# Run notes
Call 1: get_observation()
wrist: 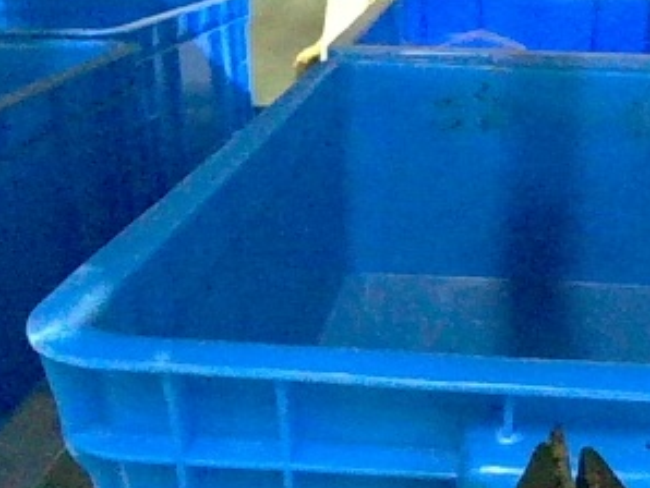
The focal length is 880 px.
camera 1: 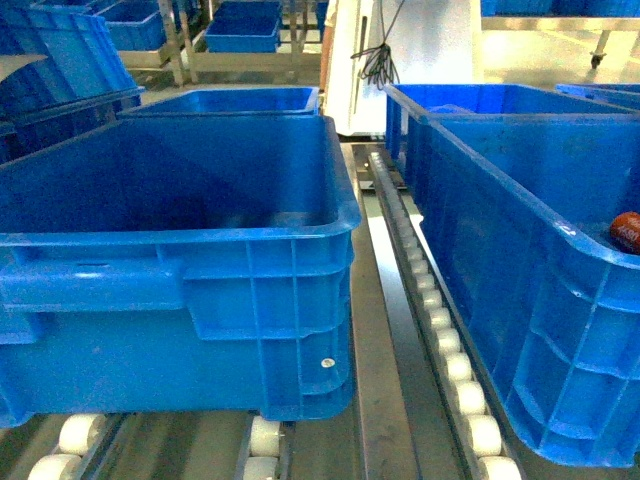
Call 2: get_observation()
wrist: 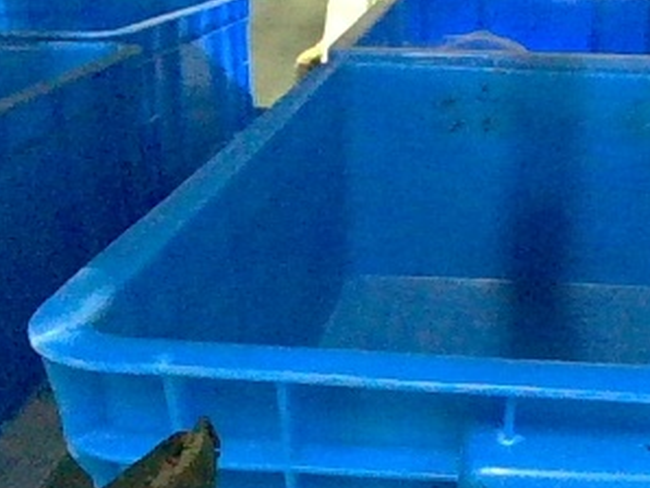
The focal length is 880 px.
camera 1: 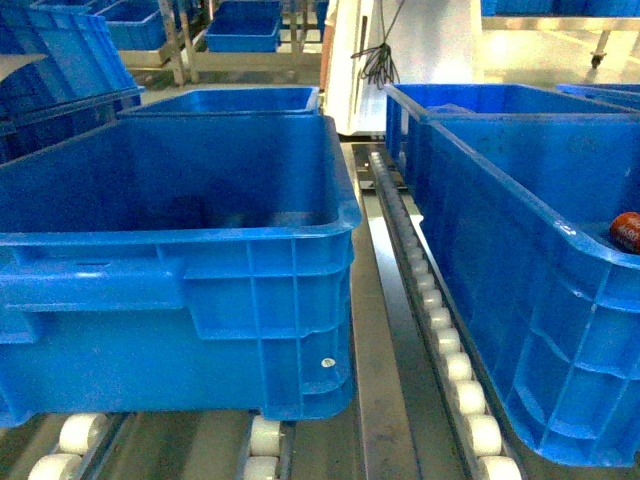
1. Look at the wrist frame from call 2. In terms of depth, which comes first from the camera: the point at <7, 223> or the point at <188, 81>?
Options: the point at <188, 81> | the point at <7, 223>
the point at <7, 223>
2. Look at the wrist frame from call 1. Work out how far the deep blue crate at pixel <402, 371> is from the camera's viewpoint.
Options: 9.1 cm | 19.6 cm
19.6 cm
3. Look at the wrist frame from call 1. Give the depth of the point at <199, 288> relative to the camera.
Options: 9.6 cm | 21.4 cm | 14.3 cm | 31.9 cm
31.9 cm
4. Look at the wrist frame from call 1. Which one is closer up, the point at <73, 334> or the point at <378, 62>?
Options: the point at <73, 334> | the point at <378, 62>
the point at <73, 334>
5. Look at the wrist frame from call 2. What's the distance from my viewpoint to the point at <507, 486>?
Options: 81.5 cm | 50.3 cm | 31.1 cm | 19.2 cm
19.2 cm
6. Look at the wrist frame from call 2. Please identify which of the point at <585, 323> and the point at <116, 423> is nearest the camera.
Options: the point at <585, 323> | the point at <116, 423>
the point at <116, 423>
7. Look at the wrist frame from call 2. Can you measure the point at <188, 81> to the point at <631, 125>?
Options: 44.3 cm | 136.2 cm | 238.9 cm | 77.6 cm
44.3 cm
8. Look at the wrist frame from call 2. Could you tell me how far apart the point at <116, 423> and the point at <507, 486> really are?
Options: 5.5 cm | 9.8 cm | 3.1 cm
9.8 cm
